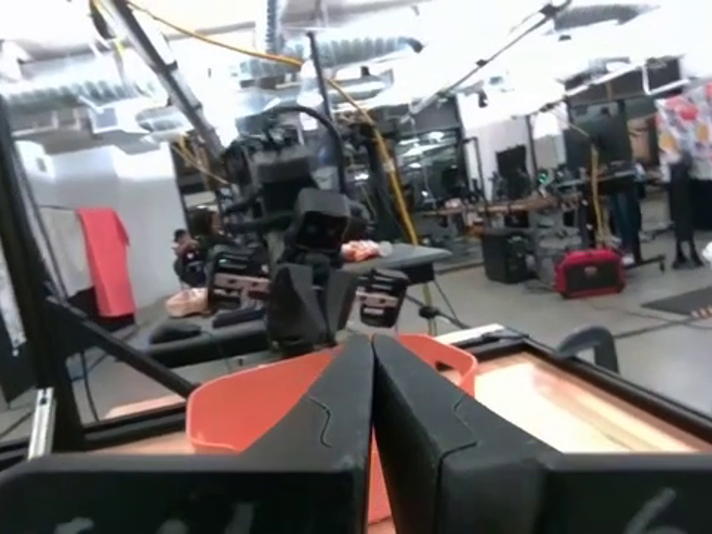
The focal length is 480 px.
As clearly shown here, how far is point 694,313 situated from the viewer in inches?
123.78

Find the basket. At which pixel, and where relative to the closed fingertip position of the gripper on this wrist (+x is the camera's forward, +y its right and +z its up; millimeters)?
(246,404), offset (445, -133, -142)

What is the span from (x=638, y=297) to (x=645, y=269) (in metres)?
0.92

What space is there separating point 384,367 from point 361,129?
53.06 inches

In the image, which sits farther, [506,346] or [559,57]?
[559,57]

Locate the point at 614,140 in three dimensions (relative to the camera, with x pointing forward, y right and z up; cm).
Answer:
(407.8, 213.8, 105.0)

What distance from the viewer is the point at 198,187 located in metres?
5.07

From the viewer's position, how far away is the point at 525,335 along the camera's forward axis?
81.4 cm

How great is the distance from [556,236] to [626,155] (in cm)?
92.5

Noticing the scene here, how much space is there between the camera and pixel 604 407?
57.7 cm

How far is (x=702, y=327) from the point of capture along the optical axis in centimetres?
291.4

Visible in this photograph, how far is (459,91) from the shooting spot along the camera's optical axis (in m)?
5.33

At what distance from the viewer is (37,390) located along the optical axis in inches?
25.66

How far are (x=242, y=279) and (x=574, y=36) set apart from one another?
5720 mm

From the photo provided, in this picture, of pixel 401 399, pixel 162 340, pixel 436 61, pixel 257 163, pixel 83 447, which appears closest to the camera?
pixel 401 399

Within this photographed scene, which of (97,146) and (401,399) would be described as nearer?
(401,399)

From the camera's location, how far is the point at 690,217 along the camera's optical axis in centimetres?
431.0

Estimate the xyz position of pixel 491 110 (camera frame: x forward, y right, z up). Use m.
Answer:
(5.288, 1.465, 1.697)
